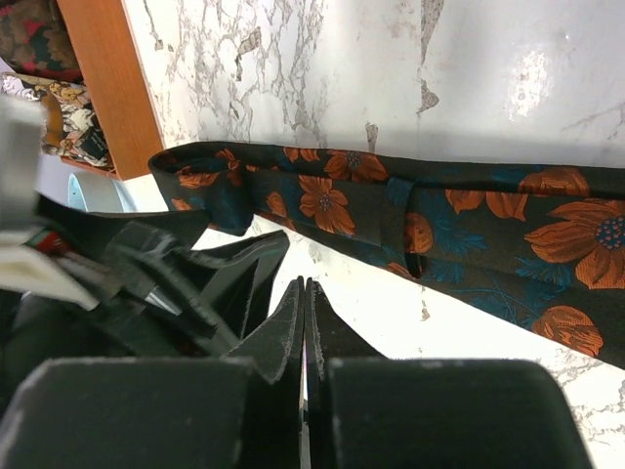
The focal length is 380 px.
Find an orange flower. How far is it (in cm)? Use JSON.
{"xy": [322, 202], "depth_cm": 20.8}
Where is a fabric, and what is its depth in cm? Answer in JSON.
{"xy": [521, 241], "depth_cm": 13.3}
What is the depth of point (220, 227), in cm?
26.9
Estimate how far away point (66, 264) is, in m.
0.136
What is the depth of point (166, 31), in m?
0.289
